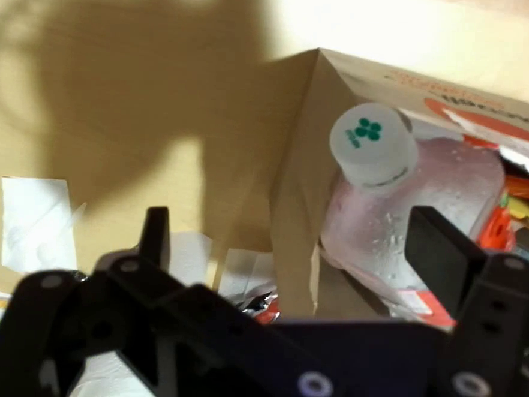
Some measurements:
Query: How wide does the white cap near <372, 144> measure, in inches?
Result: Just about 1.2in.
